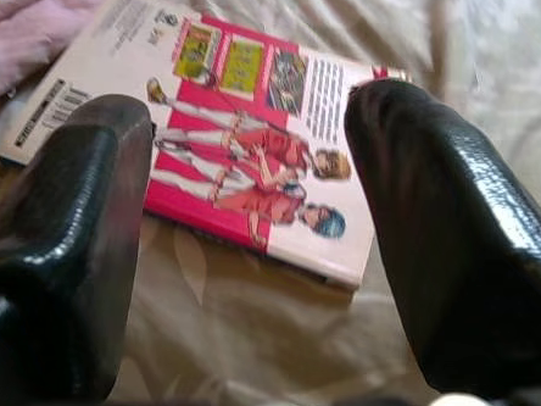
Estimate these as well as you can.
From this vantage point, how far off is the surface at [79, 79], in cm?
28.3 cm
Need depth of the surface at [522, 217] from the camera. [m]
0.061 m
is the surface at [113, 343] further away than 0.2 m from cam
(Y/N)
N
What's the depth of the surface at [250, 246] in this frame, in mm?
250 mm
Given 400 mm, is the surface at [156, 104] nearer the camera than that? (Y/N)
Y
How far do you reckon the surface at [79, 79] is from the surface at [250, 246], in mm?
144 mm
